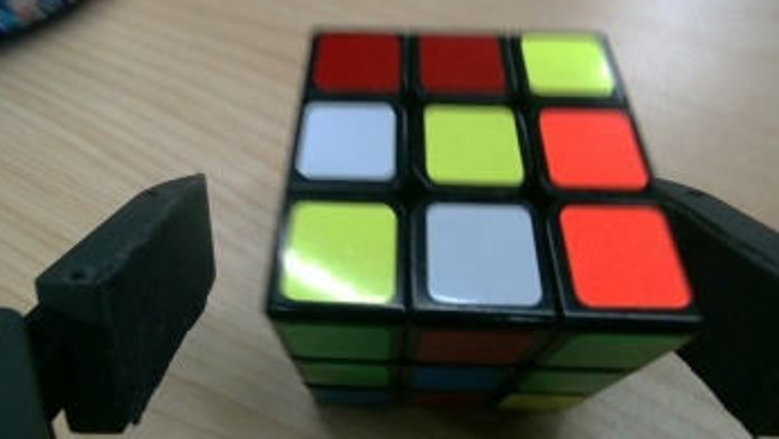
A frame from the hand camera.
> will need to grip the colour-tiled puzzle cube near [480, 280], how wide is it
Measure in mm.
48 mm
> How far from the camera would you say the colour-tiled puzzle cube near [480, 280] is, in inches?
About 2.2 in from the camera.
